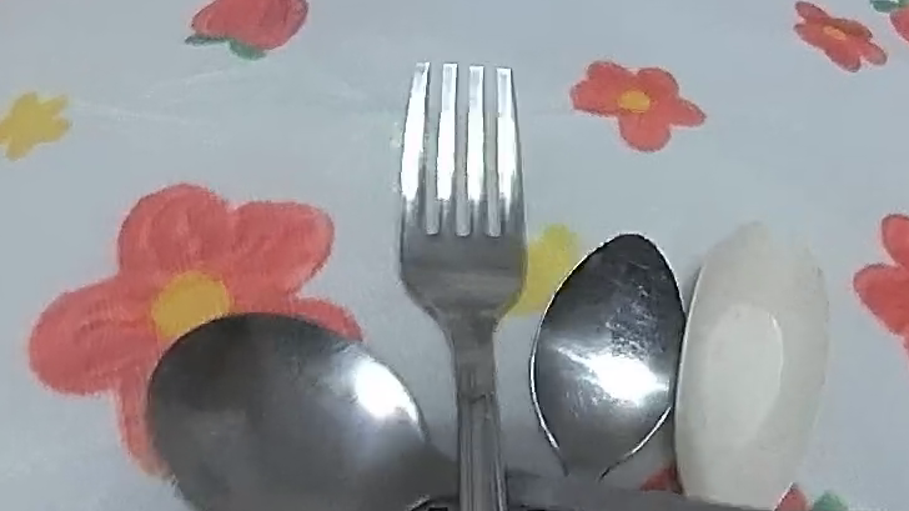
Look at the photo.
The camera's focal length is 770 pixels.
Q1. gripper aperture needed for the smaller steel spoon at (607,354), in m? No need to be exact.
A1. 0.03 m

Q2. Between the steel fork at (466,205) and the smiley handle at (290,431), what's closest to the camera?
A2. the smiley handle

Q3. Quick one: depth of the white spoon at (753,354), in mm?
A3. 146 mm

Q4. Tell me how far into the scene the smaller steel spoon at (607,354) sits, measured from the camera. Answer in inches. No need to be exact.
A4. 6 in

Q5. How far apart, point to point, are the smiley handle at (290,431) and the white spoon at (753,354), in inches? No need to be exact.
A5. 4 in

